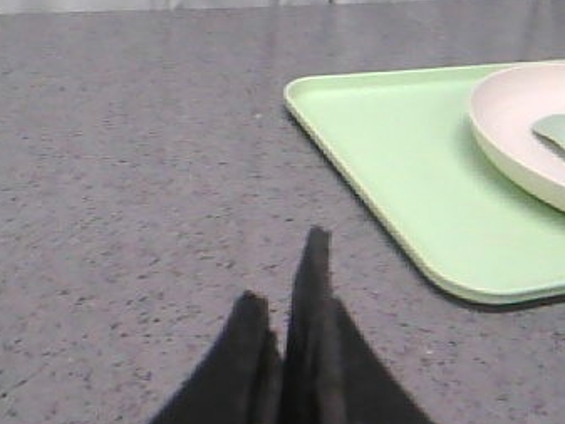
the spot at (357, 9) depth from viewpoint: 0.81 metres
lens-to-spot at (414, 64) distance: 0.69 metres
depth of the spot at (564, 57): 0.73 metres
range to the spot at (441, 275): 0.41 metres
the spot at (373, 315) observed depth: 0.40 metres
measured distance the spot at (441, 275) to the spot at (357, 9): 0.46 metres
